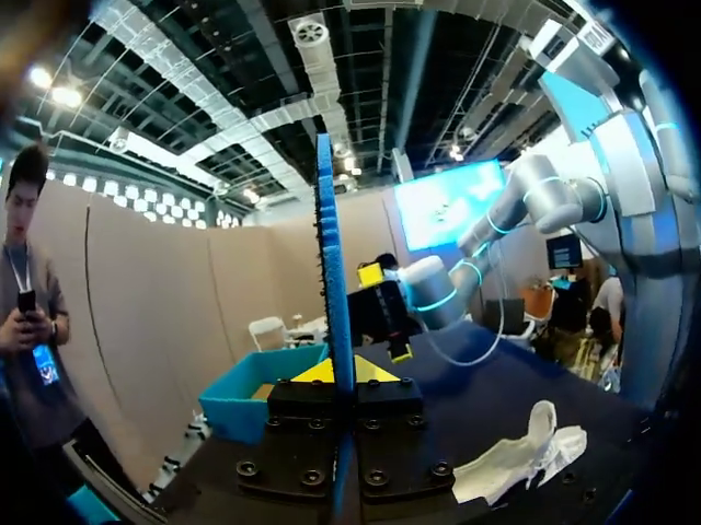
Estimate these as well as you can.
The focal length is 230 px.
> Would pixel (394,130) be farther from the viewpoint than pixel (257,323)? Write 1 for yes and 0 for no.
1
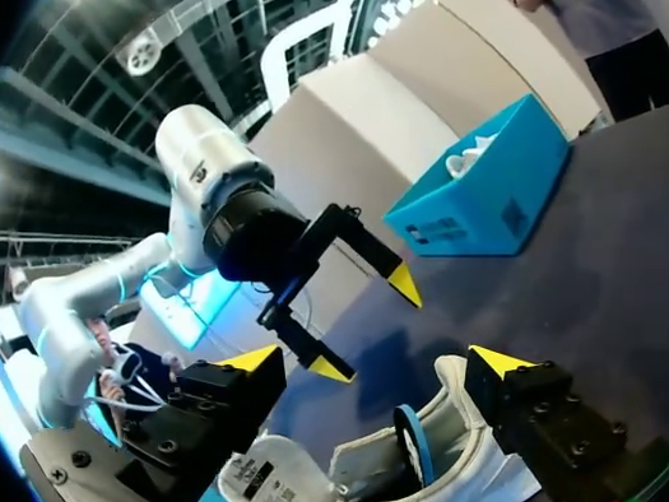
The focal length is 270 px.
> Would pixel (422,280) be farther from the viewpoint than pixel (358,251)? Write 1 for yes and 0 for no.
1
